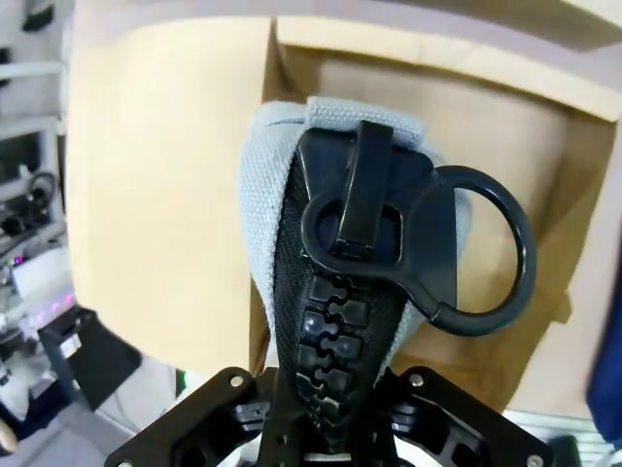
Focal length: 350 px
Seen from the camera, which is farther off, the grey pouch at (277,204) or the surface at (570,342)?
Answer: surface at (570,342)
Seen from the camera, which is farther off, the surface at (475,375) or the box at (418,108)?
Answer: surface at (475,375)
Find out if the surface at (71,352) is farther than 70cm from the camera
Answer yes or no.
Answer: yes
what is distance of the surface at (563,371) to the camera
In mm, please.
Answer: 256
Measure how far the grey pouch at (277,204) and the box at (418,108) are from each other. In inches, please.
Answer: 7.0
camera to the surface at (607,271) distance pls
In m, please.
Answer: 0.215
